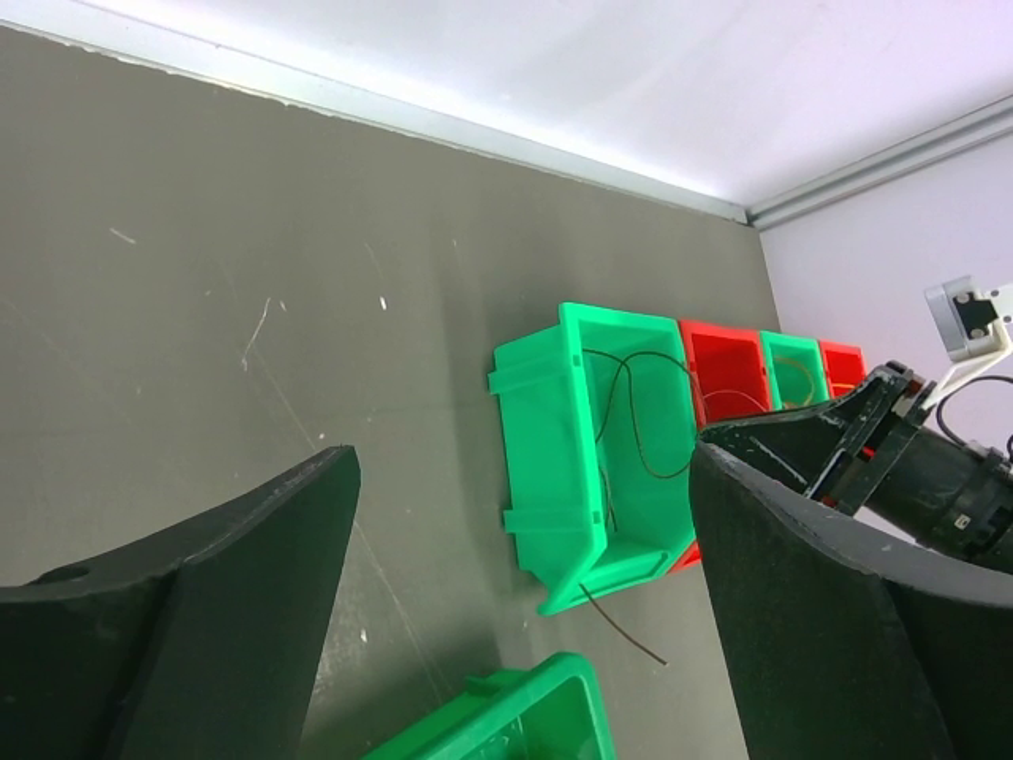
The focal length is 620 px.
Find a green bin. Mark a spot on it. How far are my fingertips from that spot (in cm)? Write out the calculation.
Where the fingertips would meet: pixel (518, 460), depth ≈ 14.9 cm
Green bin: pixel (599, 526), depth ≈ 34.2 cm
Ahead = object depth - fingertip depth = 34.2 - 14.9 = 19.3 cm
Right of the fingertips ≈ 4.6 cm
Down from the fingertips ≈ 6.1 cm
Distance = sqrt(ahead^2 + right^2 + down^2) = sqrt(19.3^2 + 4.6^2 + 6.1^2) = 20.8 cm
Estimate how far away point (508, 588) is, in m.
0.391
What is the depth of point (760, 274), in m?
0.741
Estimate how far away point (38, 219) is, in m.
0.265
